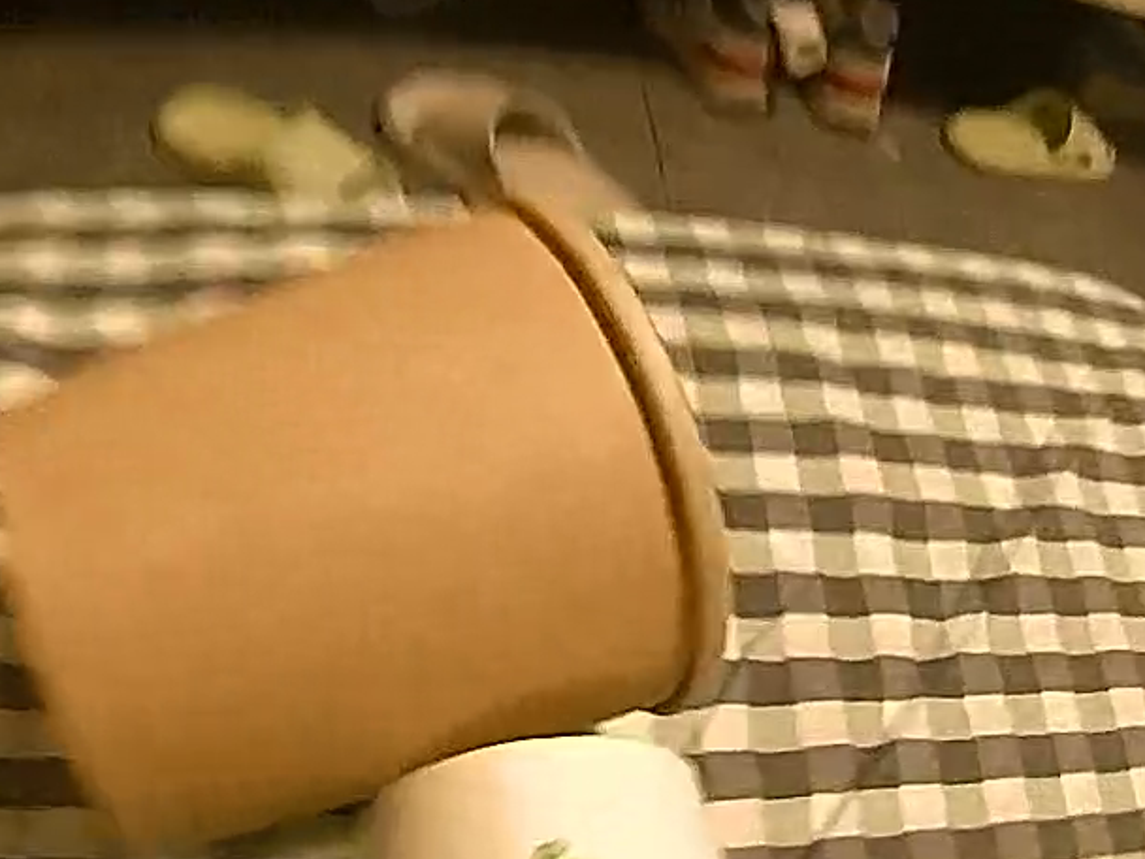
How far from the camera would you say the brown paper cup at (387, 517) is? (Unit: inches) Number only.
5.6

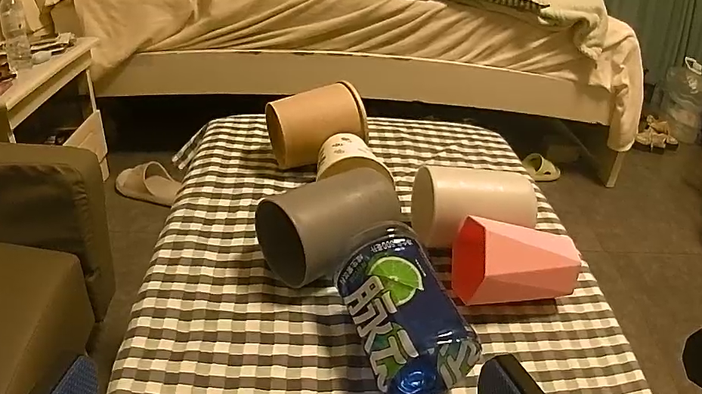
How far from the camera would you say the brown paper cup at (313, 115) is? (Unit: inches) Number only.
17.9

